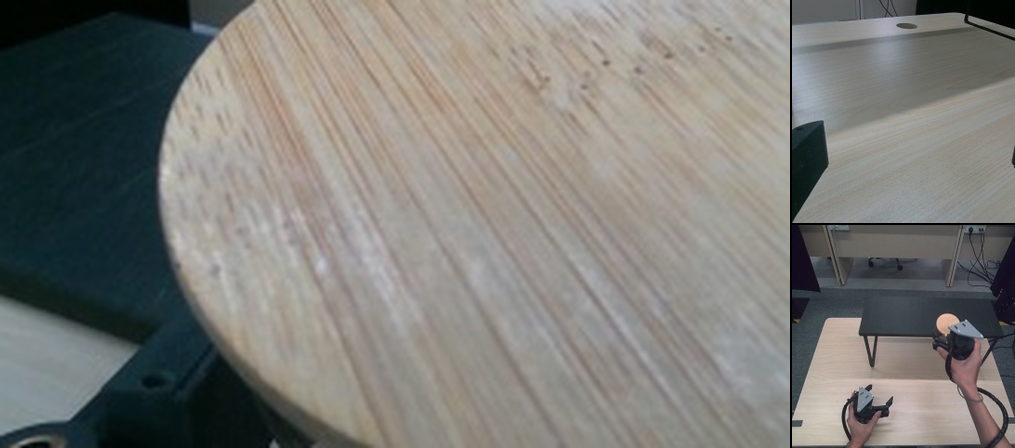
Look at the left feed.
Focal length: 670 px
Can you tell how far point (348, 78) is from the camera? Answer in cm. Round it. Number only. 7
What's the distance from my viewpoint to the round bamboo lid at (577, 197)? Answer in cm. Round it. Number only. 5
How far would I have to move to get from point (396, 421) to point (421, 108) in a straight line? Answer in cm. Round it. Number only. 3
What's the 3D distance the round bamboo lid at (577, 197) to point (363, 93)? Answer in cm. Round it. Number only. 2
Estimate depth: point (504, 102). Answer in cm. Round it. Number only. 6
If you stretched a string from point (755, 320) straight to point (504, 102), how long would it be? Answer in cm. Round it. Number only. 3
